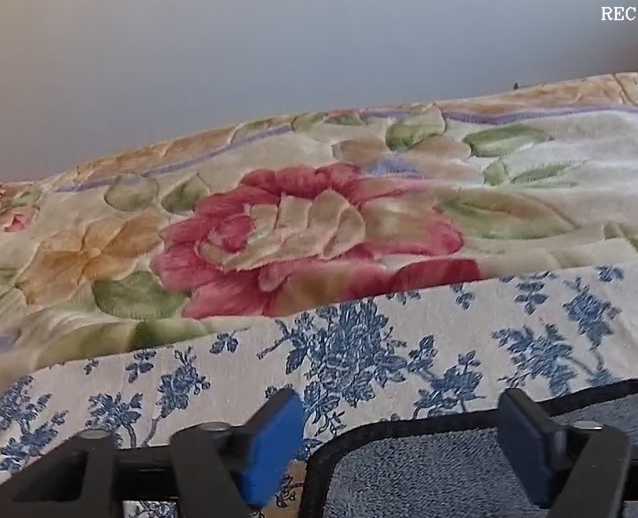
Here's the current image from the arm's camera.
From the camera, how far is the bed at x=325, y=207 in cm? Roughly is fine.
47 cm, roughly.
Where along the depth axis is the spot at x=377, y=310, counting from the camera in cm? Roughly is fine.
Approximately 29 cm.
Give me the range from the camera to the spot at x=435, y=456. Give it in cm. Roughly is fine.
Close to 19 cm.
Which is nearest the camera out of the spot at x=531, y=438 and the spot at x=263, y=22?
I'd say the spot at x=531, y=438.
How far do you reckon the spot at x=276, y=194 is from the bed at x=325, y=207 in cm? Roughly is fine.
That's roughly 6 cm.
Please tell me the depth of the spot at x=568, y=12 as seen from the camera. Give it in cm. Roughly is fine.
Roughly 122 cm.
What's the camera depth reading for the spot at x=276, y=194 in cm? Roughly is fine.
I'd estimate 51 cm.
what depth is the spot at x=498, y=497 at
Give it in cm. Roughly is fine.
I'd say 17 cm.
